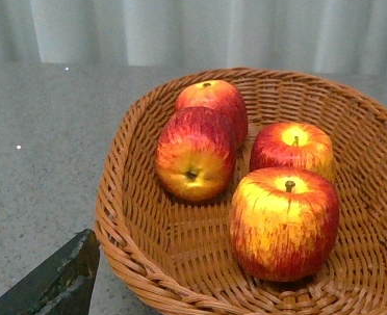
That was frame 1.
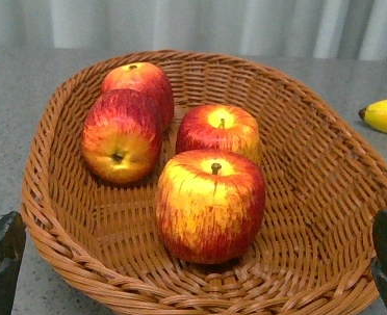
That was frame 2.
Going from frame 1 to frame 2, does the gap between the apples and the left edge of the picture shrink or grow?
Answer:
Shrink
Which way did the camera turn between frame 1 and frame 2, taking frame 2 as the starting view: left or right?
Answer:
Left
